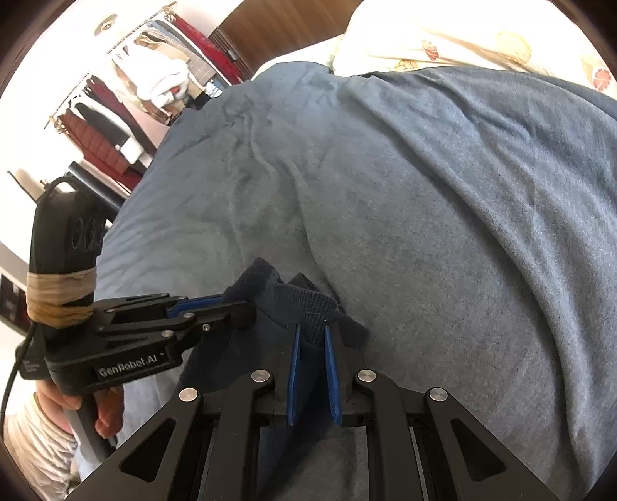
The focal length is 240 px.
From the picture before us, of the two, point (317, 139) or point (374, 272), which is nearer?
point (374, 272)

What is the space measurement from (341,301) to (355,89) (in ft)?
1.002

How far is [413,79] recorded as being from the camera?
0.227m

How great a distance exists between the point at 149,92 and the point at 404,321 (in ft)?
4.453

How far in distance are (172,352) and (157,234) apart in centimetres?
45.1

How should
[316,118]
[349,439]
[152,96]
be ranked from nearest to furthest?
[349,439] → [316,118] → [152,96]

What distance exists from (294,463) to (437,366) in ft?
0.394

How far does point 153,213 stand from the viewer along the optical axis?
53.3cm

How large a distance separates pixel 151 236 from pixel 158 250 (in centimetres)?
9.5

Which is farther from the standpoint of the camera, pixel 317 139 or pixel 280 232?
pixel 317 139

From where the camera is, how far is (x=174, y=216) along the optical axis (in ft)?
1.405

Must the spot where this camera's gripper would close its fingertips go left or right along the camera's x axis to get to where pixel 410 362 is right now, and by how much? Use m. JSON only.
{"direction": "right", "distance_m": 0.059}

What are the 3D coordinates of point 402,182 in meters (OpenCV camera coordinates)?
(0.079, -0.074, 0.192)

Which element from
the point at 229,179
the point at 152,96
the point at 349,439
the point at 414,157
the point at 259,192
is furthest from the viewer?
the point at 152,96

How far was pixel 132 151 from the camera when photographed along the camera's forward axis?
82.8 centimetres

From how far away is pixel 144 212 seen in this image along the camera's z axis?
0.596 meters

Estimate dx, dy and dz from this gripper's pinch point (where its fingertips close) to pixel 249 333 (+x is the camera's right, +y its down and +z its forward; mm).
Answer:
(-42, 8, 19)

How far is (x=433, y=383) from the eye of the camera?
11.7cm

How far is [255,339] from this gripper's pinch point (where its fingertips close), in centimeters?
4.2

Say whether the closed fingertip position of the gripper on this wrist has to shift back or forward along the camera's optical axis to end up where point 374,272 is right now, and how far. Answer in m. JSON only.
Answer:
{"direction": "forward", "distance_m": 0.041}

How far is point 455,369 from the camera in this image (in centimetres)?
11.3

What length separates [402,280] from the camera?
157 millimetres

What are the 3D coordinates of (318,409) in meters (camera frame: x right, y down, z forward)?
(0.004, 0.091, 0.132)

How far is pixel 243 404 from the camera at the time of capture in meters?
0.061

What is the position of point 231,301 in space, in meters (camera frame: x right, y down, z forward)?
(-0.055, 0.024, 0.155)

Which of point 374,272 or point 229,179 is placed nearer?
point 374,272

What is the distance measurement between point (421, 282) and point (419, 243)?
0.031 meters
